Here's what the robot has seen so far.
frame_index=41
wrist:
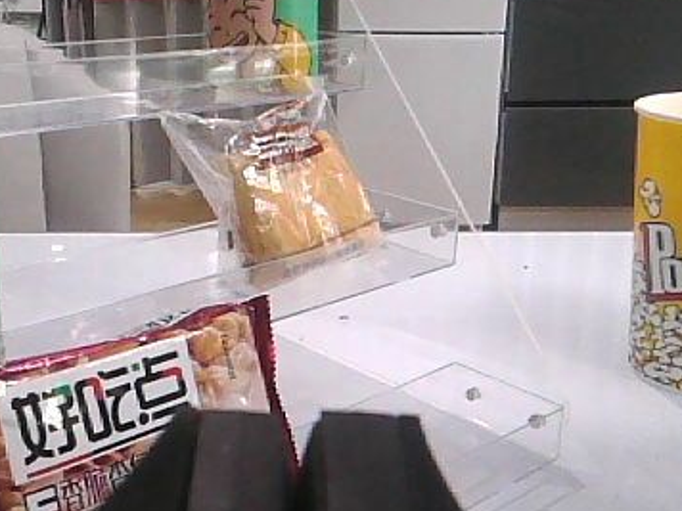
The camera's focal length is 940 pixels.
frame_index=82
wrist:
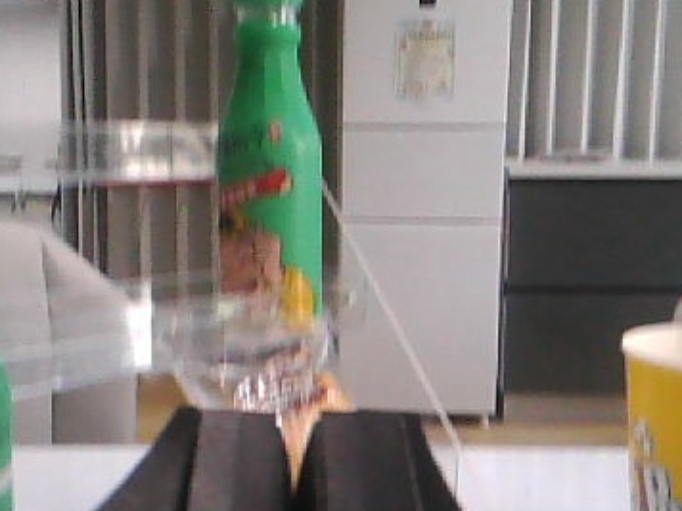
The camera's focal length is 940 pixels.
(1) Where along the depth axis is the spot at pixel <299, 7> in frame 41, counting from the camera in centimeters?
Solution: 53.0 centimeters
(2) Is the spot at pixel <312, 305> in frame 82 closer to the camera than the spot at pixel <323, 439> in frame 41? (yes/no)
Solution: no
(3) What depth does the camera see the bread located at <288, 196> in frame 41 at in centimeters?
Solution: 47.8 centimeters
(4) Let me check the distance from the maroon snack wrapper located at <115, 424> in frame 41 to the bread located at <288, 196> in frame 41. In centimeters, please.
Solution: 16.8 centimeters
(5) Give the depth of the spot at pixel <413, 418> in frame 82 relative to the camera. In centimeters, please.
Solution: 11.4 centimeters
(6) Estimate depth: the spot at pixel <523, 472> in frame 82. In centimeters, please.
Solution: 88.6 centimeters
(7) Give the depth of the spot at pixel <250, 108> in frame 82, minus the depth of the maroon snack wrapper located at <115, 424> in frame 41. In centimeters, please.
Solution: 19.3 centimeters
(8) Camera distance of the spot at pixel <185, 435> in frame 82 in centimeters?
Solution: 10.6 centimeters
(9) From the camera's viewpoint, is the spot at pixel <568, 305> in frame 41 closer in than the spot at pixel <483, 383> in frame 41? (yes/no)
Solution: no
